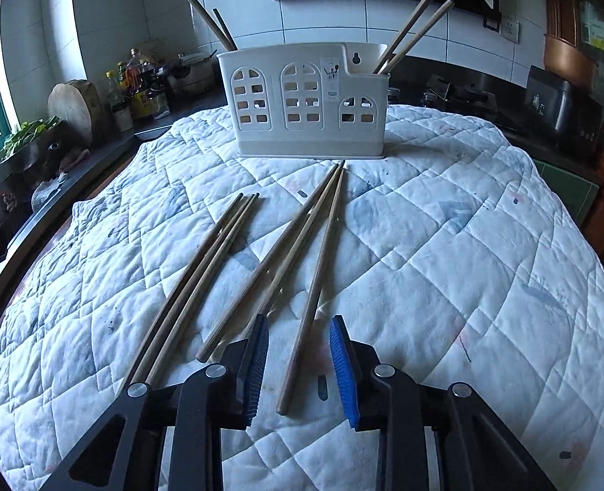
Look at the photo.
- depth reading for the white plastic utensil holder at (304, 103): 0.263 m
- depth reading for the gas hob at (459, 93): 0.607 m
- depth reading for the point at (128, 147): 0.633 m
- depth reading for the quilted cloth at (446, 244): 0.194 m
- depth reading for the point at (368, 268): 0.183 m
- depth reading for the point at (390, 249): 0.195 m
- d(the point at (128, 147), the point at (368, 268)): 0.798 m
